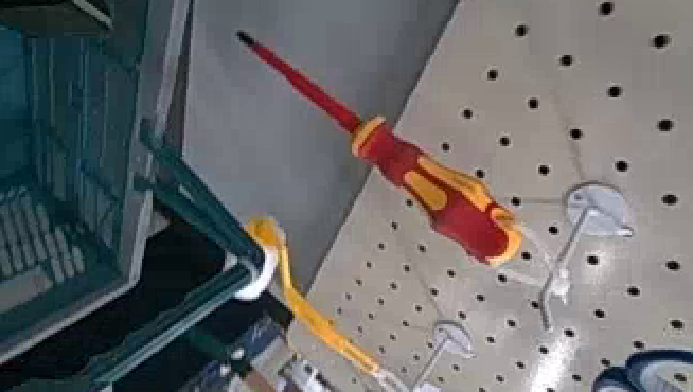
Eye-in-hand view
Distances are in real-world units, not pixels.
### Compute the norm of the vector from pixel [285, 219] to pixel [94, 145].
221 mm

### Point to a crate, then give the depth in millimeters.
[45, 155], 407 mm

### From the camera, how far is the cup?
No cup in view, so I can't say.

